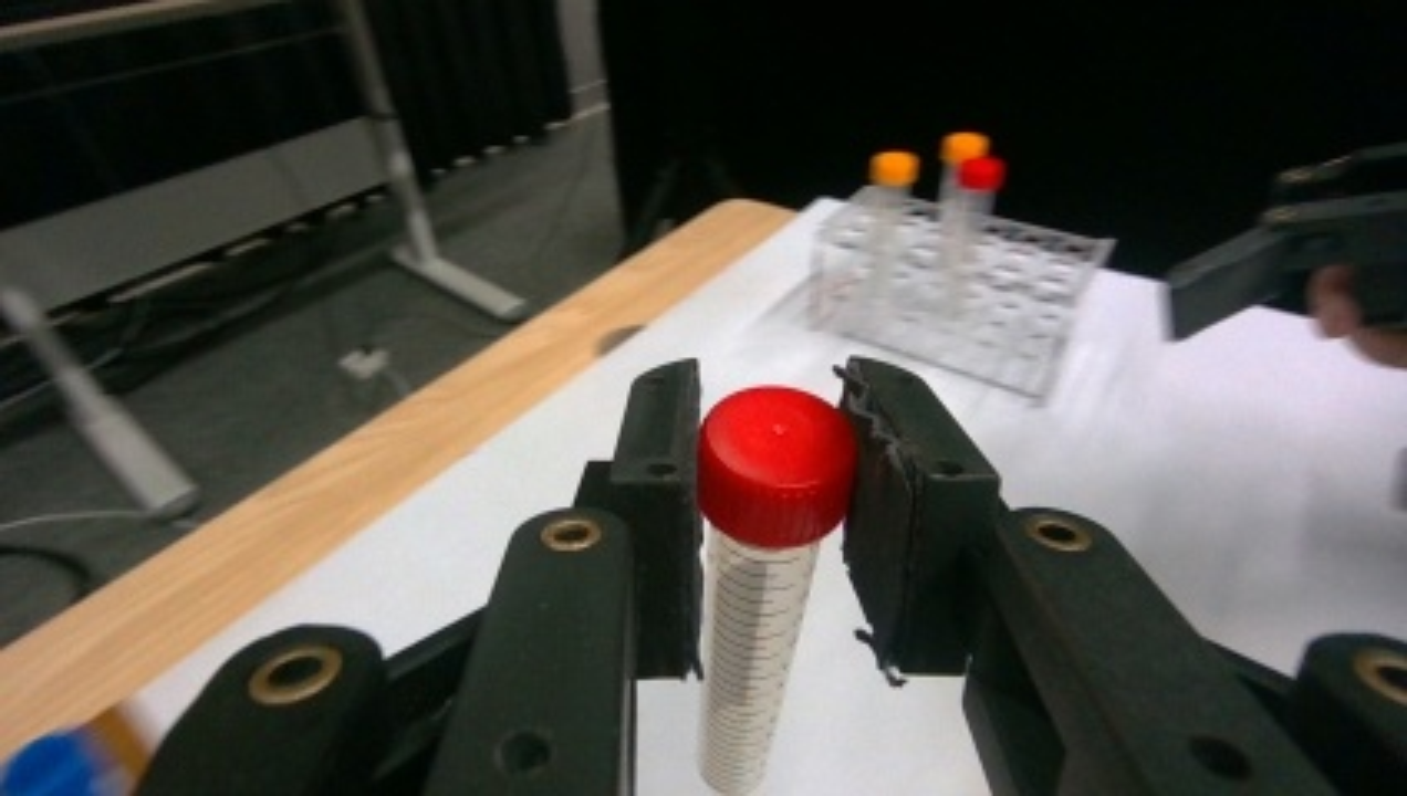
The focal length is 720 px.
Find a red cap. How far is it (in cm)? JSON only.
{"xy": [774, 436], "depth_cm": 9.1}
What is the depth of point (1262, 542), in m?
0.34
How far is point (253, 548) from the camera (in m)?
0.38
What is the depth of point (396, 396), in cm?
146.0
